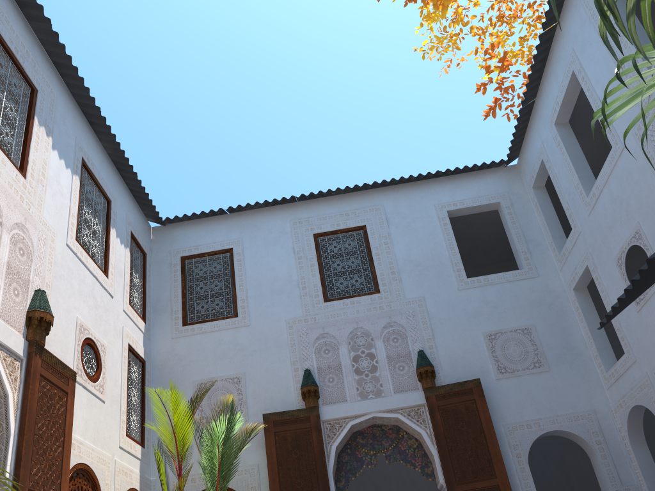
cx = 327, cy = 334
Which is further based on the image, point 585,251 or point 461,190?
point 461,190

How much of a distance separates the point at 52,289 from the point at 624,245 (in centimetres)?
468

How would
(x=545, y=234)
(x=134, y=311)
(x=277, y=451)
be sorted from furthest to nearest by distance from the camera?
(x=545, y=234)
(x=134, y=311)
(x=277, y=451)

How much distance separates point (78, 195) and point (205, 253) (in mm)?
1958

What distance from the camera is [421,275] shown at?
639 cm

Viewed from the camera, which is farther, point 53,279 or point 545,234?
point 545,234

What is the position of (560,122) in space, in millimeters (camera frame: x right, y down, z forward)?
(2374, -2161, 5720)

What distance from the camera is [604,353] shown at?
18.4 ft

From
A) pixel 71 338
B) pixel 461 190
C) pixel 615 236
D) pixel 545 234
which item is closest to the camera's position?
pixel 71 338

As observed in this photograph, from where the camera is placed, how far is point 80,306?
4704 millimetres

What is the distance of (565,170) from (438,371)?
2.41m

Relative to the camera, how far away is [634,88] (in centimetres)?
227

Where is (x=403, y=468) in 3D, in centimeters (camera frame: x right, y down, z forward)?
(105, 185, 770)

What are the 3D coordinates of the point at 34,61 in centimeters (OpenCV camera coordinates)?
(-240, -224, 460)

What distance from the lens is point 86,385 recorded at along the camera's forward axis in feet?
14.9

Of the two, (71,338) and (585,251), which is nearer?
(71,338)

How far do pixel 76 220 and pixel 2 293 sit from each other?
148 centimetres

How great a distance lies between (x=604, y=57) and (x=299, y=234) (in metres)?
3.56

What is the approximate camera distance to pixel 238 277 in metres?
6.59

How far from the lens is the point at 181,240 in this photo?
692cm

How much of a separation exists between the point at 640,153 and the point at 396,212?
116 inches

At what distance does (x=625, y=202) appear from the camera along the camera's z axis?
466 cm

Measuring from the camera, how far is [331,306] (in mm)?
6304
